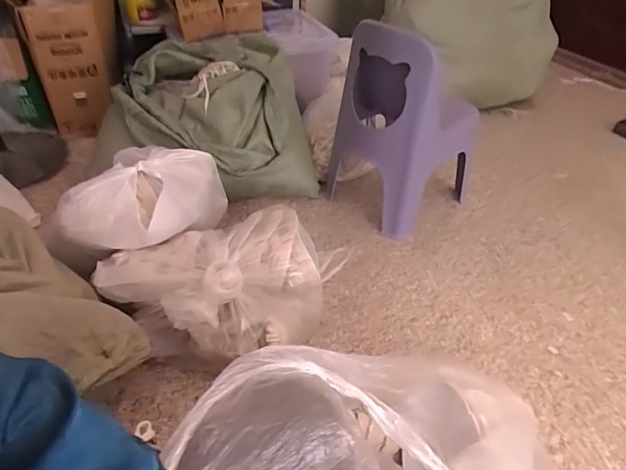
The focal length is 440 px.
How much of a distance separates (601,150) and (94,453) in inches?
80.20

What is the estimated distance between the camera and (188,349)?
3.292 ft

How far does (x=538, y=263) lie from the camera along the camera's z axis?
1298mm

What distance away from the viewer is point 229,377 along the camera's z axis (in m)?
0.467

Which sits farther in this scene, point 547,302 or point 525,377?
point 547,302

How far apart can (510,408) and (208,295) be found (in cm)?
57.2

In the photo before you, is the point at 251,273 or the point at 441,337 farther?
the point at 441,337

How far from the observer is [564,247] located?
134.6cm

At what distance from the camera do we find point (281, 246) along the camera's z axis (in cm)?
98.8

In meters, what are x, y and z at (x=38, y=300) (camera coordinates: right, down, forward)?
(-0.485, 0.115, 0.783)

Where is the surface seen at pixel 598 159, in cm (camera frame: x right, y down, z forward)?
(112.2, -29.8, 174.1)

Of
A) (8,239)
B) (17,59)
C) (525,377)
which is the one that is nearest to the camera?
(8,239)

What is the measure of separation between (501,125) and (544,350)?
112.8cm

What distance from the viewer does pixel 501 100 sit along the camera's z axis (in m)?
1.889

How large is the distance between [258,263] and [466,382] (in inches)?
18.55

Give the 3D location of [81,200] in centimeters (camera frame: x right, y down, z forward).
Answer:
(-50.1, -7.4, 95.7)

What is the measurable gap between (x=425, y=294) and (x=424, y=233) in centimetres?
25.9

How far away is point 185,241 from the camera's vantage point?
1003 mm

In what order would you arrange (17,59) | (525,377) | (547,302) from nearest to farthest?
1. (525,377)
2. (547,302)
3. (17,59)

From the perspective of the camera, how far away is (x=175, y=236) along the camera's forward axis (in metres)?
1.006

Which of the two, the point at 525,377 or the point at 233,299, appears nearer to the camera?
the point at 233,299

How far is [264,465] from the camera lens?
0.409 metres

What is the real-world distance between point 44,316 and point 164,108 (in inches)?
30.98
